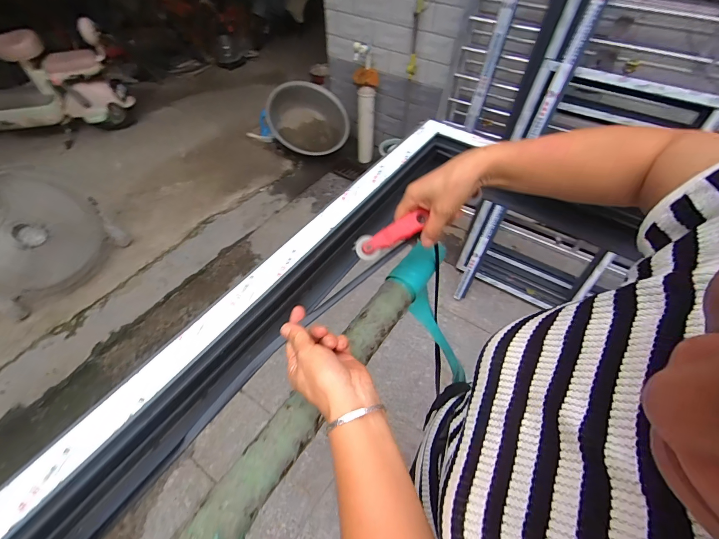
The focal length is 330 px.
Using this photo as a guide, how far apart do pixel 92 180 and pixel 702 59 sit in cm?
325.3

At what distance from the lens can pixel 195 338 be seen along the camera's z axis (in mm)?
342

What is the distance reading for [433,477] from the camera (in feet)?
1.438

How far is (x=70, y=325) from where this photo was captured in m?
1.571

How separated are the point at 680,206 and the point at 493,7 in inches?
72.78

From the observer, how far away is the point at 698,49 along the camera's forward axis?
138.5 cm

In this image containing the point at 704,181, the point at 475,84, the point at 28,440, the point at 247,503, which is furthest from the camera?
the point at 475,84

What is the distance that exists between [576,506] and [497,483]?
5.8cm

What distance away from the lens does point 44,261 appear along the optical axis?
1521 millimetres

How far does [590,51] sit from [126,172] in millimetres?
2751

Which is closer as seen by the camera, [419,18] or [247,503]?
[247,503]

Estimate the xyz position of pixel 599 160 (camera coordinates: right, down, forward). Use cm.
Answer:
(27.6, -12.5, 38.4)

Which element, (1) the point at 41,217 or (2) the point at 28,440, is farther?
(1) the point at 41,217

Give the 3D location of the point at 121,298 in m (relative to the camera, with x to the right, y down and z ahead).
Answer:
(-1.156, 0.142, 1.616)

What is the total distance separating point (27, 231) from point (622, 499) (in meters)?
2.073

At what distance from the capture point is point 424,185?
0.424 metres

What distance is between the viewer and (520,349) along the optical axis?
303 mm

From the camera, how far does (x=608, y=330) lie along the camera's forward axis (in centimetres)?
25.1

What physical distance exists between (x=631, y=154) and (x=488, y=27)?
1.752 m

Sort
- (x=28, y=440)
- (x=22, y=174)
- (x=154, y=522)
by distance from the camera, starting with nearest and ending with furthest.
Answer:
(x=154, y=522) → (x=28, y=440) → (x=22, y=174)

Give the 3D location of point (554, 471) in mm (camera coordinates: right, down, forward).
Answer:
(129, 134, 221)

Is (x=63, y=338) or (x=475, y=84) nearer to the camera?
(x=63, y=338)

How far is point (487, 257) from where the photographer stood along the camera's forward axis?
6.156ft
